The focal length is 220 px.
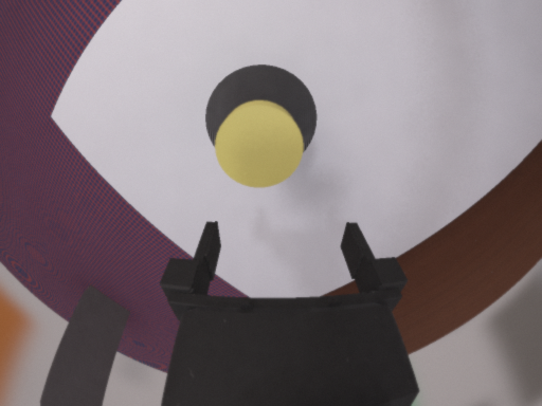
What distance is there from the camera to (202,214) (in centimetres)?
27.5

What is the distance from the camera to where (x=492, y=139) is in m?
0.21

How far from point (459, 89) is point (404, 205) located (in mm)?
183

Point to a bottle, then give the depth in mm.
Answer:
[260,129], 69 mm

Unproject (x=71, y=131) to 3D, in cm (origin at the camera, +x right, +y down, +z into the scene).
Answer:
(-26.4, -9.5, 19.8)

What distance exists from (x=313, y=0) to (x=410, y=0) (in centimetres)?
11.2

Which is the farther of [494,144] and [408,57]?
[494,144]

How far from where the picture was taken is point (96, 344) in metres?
1.18

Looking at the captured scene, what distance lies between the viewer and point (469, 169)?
0.24 metres

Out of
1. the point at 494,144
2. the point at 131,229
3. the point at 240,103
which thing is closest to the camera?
the point at 240,103

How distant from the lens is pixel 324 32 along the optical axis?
0.16 m

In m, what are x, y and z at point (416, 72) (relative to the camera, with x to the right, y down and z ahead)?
(0.162, -0.145, 0.179)

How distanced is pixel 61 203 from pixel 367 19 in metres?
1.67

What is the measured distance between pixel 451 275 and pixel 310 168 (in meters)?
0.44

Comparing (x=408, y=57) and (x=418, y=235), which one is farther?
(x=418, y=235)

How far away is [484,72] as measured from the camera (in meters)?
0.16

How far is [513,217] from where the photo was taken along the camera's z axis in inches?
12.27

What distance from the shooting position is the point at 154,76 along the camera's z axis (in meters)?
0.18
